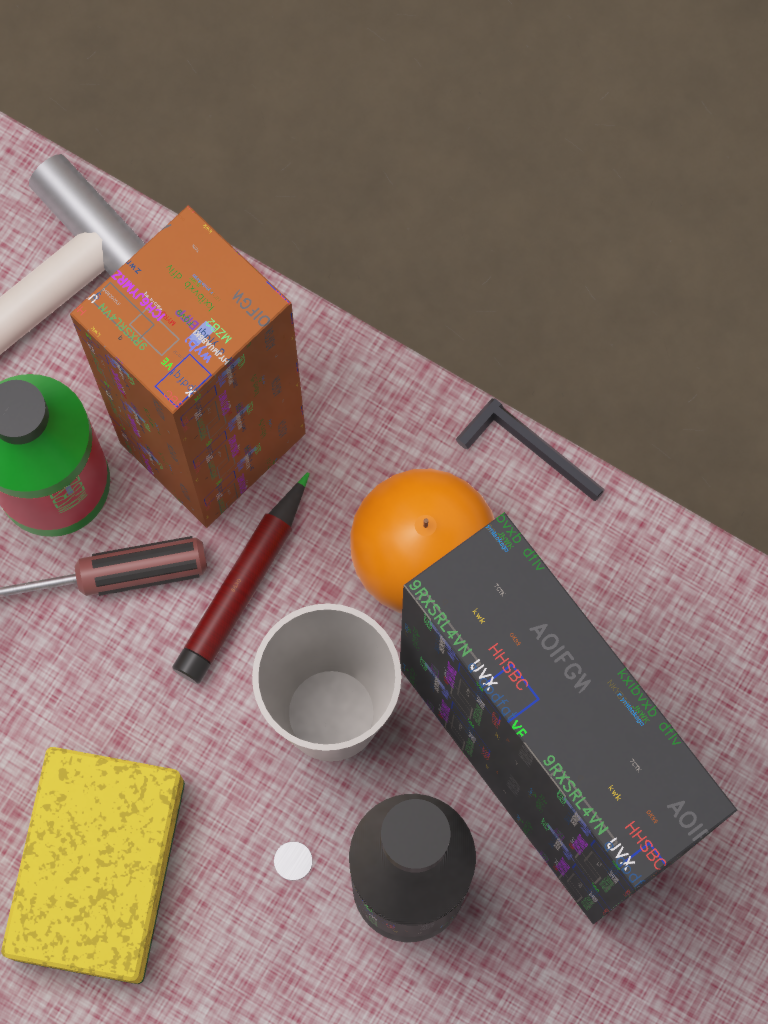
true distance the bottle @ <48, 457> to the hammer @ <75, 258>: 16 cm
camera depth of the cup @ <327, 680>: 121 cm
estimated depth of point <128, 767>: 117 cm
